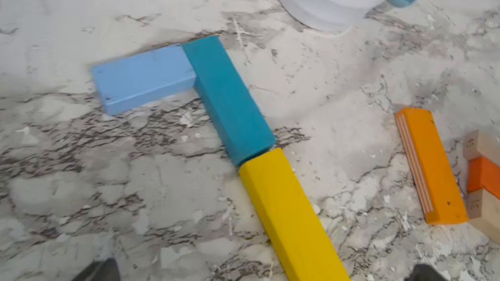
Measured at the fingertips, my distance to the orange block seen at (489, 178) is 25.1 cm.
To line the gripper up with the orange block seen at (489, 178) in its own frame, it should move 18.8 cm to the right and 8.7 cm down.
